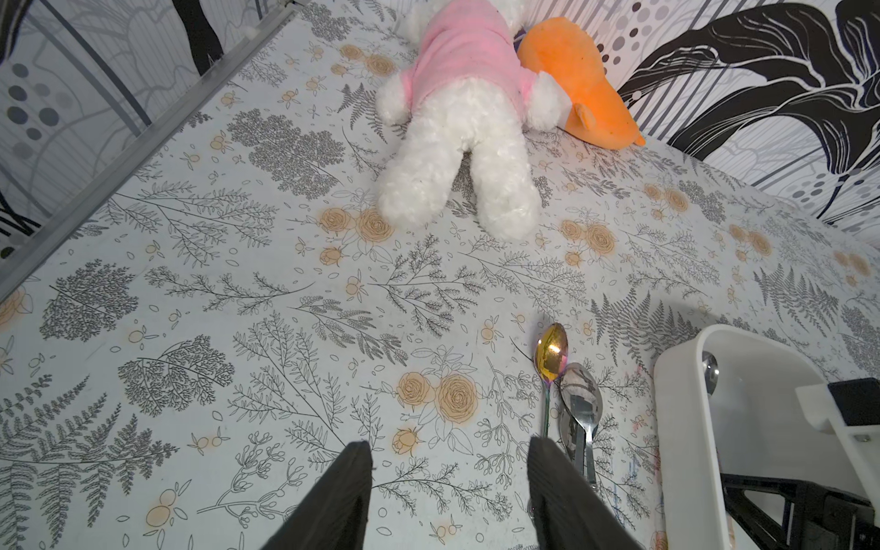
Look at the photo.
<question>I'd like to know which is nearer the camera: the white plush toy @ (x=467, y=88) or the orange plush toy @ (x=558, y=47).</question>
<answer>the white plush toy</answer>
